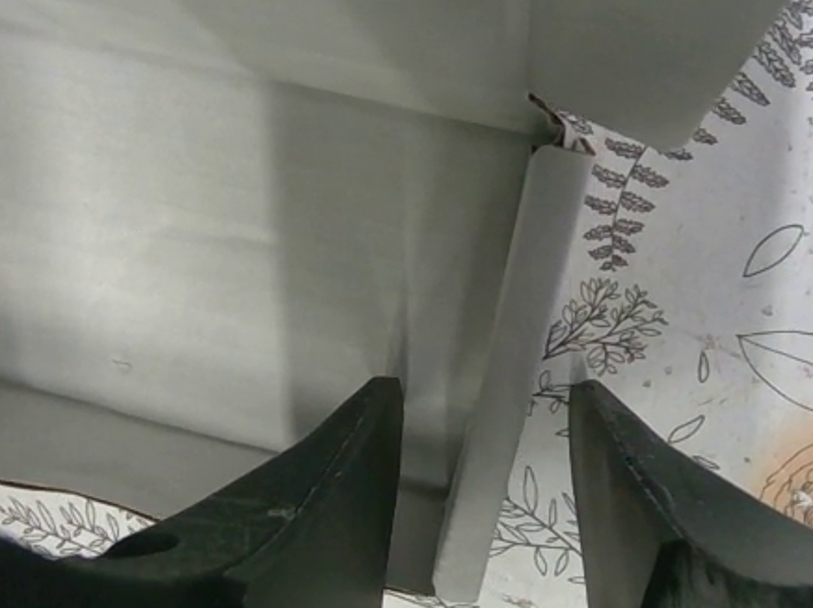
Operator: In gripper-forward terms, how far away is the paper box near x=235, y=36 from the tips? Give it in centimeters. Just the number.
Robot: 3.7
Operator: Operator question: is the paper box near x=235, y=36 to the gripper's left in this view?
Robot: yes
